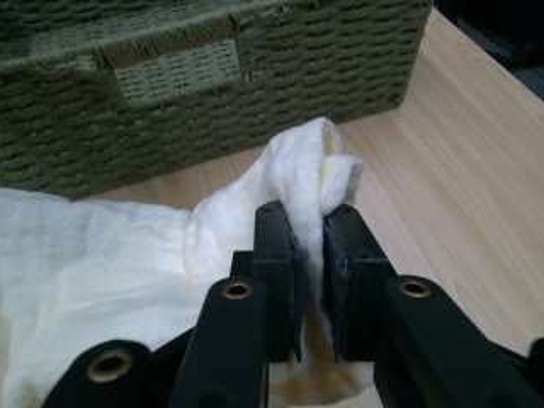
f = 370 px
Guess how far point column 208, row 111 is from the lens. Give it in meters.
0.273 m.
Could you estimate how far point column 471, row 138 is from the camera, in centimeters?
32.1 cm.
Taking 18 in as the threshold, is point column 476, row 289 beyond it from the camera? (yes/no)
No.
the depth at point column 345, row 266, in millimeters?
74 mm.
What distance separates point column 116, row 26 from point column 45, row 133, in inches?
9.8 in.
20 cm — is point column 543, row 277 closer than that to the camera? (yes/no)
No.
